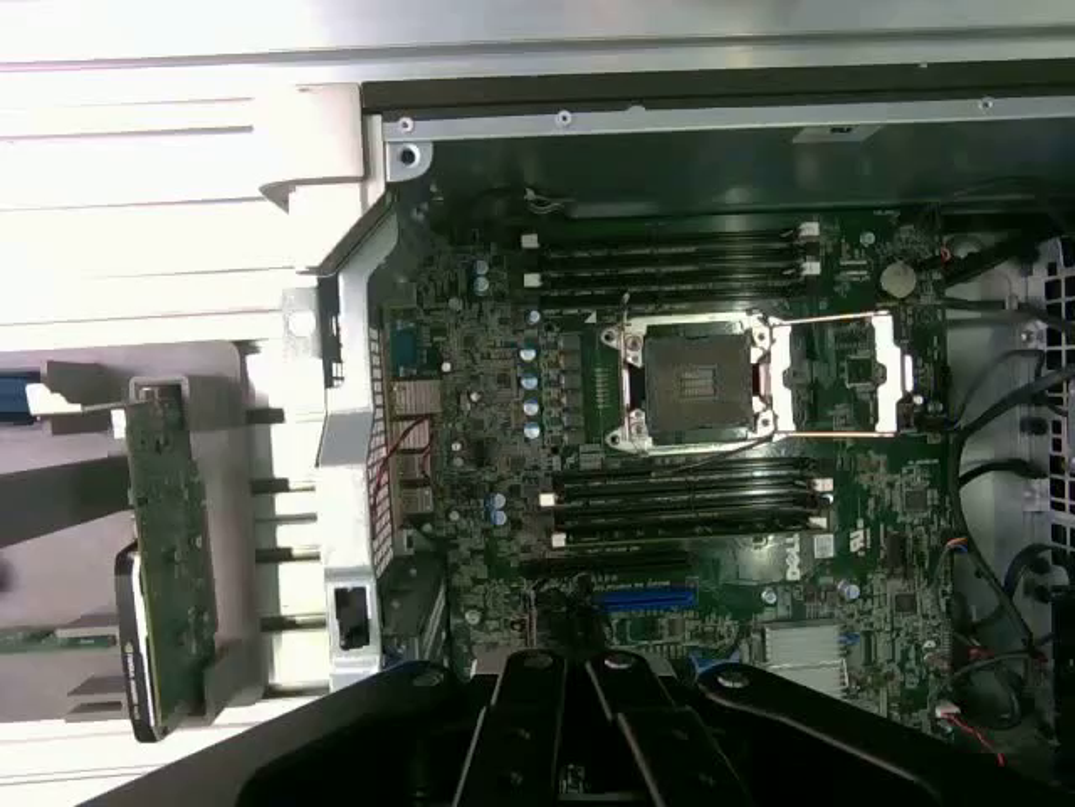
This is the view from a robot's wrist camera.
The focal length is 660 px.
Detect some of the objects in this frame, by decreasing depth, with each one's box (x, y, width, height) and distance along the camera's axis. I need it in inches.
silver heatsink: [764, 624, 83, 74]; 14.4 in
green computer motherboard: [383, 212, 568, 518]; 14.2 in

